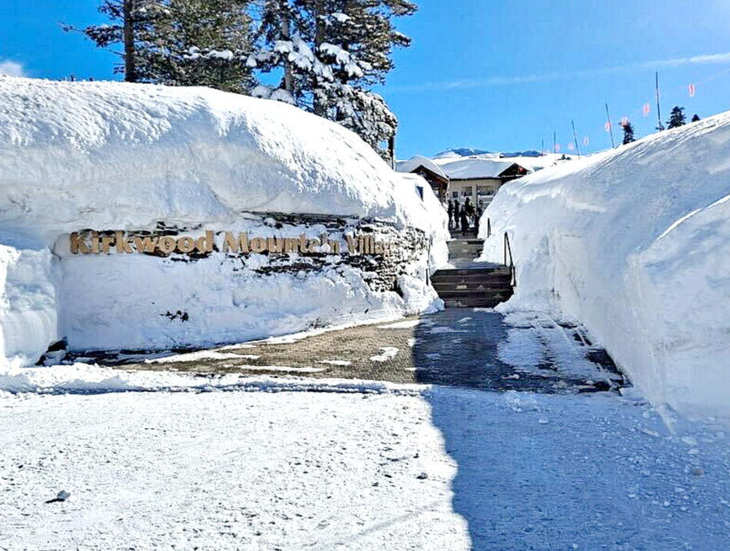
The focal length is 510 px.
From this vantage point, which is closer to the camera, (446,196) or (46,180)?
(46,180)

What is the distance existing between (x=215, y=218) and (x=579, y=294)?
6140mm

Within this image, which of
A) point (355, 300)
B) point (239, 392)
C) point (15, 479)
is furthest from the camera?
point (355, 300)

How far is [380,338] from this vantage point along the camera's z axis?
26.8 feet

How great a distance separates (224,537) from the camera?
2.65m

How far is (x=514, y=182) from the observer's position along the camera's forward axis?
71.0 ft

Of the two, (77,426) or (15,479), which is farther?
(77,426)

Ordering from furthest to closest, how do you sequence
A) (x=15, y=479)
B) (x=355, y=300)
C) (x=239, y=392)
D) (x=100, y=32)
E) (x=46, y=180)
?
(x=100, y=32), (x=355, y=300), (x=46, y=180), (x=239, y=392), (x=15, y=479)

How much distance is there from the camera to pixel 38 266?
6.68 meters

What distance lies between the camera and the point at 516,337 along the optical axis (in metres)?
8.07

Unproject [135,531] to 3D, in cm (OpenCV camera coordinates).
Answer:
(-122, 136, 271)

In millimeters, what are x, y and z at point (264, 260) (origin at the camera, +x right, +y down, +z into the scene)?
(-1696, -263, 8611)

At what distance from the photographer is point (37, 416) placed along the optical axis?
4679mm

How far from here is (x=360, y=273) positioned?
973 cm

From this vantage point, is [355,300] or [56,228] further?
[355,300]

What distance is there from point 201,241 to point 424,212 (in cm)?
681

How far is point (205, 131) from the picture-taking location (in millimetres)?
8270

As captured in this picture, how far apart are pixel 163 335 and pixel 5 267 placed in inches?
90.7

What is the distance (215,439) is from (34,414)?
6.70ft

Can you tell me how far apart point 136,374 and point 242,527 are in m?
3.81

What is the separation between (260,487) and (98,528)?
910mm

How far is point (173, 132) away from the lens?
26.5 feet

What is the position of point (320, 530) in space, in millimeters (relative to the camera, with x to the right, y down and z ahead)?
(-236, 1345, 2714)
